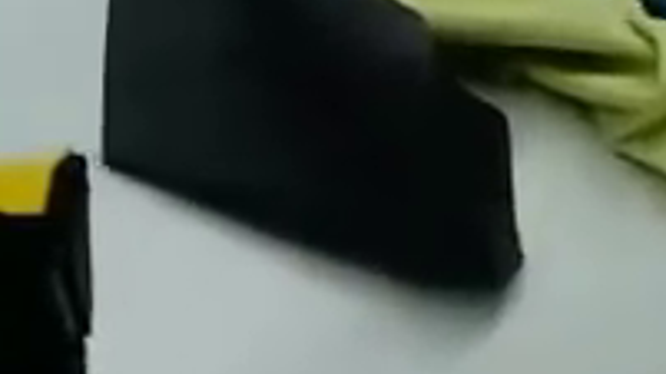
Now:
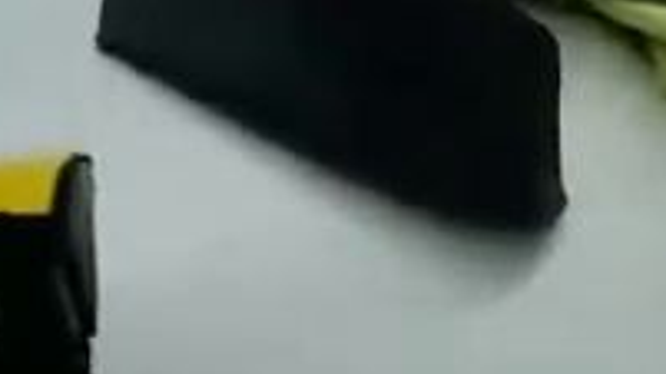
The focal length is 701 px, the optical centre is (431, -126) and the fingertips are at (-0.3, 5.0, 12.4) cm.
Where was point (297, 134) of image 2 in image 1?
[276, 219]
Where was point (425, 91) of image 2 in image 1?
[387, 177]
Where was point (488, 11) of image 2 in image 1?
[436, 96]
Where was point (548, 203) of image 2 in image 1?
[506, 263]
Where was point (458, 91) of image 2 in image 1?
[416, 175]
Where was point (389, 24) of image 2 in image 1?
[349, 123]
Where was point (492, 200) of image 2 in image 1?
[454, 265]
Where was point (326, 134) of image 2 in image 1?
[301, 216]
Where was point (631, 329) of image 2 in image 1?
[592, 365]
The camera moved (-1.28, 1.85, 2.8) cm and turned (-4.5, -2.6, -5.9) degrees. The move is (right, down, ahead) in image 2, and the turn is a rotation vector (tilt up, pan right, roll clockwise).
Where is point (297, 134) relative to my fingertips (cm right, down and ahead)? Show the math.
In image 1: (276, 219)
Lens distortion: too large to triangulate
Depth: about 18.0 cm
Right of the camera: about -3.7 cm
Down from the camera: about 7.1 cm
Offset = (right, down, depth) - fingertips = (-3.7, 7.1, 18.0) - (-0.3, 5.0, 12.4) = (-3.4, 2.1, 5.6) cm
Between the fingers? no
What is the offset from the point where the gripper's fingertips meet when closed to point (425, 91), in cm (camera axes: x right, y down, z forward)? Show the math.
In image 1: (387, 177)
Lens distortion: too large to triangulate
Depth: about 17.8 cm
Right of the camera: about -0.2 cm
Down from the camera: about 5.7 cm
Offset = (right, down, depth) - fingertips = (-0.2, 5.7, 17.8) - (-0.3, 5.0, 12.4) = (0.1, 0.7, 5.4) cm
Between the fingers? no
